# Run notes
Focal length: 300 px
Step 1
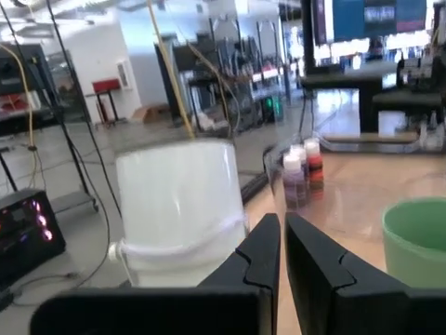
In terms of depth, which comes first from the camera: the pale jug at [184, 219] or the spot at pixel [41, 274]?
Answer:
the pale jug at [184, 219]
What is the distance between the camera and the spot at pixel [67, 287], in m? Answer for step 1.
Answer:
1.77 m
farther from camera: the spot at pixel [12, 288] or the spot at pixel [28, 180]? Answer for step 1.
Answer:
the spot at pixel [28, 180]
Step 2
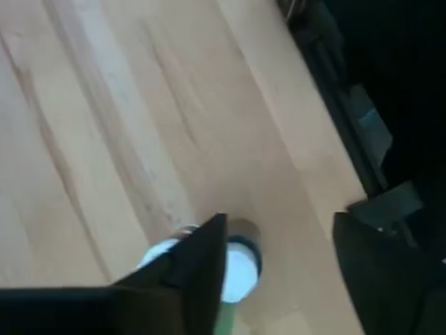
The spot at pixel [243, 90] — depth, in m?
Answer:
0.26 m
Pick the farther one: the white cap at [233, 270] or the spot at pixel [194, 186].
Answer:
the spot at pixel [194, 186]
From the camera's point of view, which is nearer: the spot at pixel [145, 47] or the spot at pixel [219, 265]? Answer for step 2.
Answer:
the spot at pixel [219, 265]
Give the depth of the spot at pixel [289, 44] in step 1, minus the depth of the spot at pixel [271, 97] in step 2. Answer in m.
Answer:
4.68 m
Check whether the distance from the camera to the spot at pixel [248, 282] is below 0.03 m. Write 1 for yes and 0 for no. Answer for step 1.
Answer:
0
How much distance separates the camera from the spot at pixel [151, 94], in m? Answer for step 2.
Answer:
0.27 m
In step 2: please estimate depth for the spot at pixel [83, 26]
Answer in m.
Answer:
0.27 m
